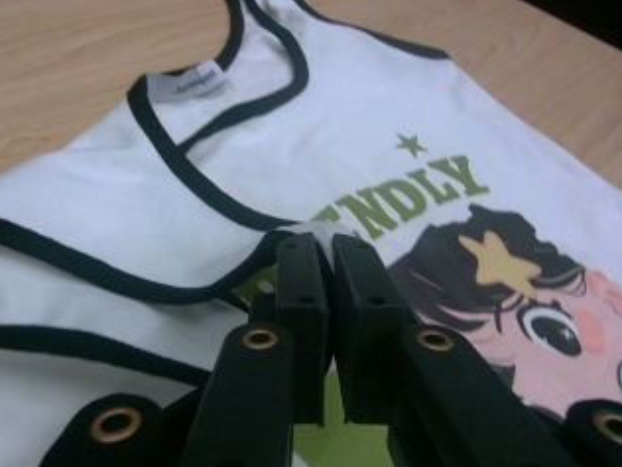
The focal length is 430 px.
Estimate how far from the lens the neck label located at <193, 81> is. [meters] 0.231 meters, roughly.
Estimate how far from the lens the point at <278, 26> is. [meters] 0.283 meters, roughly.
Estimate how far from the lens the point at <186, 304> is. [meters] 0.139 meters, roughly.
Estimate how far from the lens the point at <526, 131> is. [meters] 0.269 meters, roughly.
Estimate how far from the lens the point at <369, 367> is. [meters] 0.076 meters, roughly.
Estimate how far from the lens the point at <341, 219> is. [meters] 0.185 meters, roughly.
